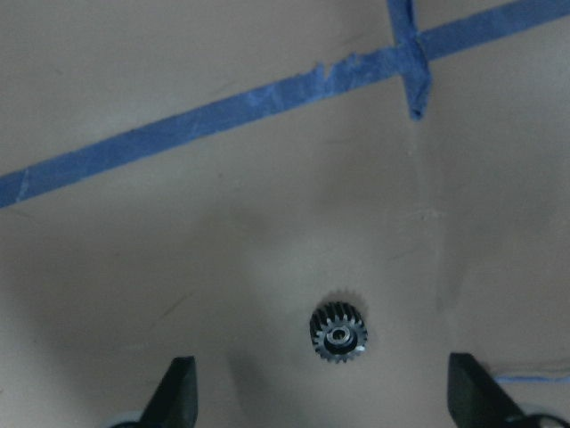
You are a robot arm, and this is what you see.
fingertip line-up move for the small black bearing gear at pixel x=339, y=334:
right 0.8 centimeters, up 1.0 centimeters
